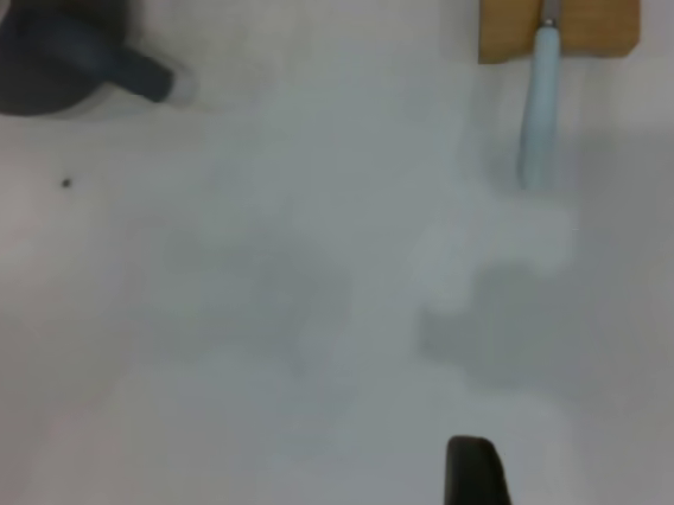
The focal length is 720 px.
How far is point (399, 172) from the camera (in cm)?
34.2
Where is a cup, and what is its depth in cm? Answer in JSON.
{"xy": [31, 71], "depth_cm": 29.1}
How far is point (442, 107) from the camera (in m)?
0.337
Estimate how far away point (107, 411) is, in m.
0.376
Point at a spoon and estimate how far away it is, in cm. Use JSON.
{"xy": [540, 106], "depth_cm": 30.0}
